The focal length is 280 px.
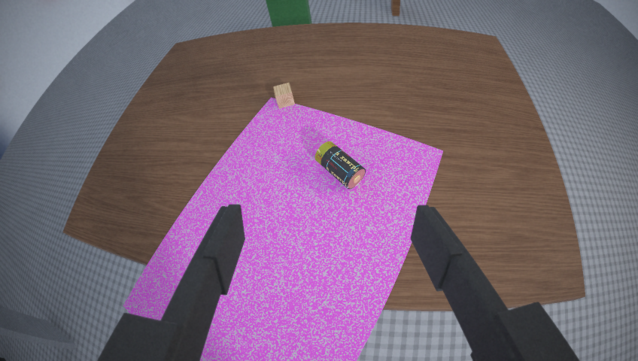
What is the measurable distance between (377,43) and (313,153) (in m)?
0.314

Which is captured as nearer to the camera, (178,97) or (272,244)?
(272,244)

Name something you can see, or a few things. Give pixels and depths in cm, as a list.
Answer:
- cube (284, 95): 42.6 cm
- battery (340, 165): 33.4 cm

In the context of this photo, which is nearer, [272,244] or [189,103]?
[272,244]

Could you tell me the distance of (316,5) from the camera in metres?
2.016

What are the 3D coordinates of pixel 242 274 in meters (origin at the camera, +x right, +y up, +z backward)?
(-0.091, -0.113, -0.308)

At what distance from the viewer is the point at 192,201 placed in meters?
0.372

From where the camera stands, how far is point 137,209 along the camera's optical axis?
0.379 metres

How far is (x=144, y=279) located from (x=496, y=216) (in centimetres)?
48.2

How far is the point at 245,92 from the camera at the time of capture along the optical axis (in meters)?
0.485

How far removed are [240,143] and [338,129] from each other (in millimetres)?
154

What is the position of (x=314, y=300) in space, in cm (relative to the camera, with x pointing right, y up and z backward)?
(-0.5, -13.2, -28.4)

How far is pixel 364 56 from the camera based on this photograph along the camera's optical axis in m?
0.502

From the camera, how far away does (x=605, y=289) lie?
0.650m

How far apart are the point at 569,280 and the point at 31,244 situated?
8.199ft

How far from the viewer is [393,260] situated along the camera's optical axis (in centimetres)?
29.6

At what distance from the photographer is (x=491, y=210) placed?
12.21 inches
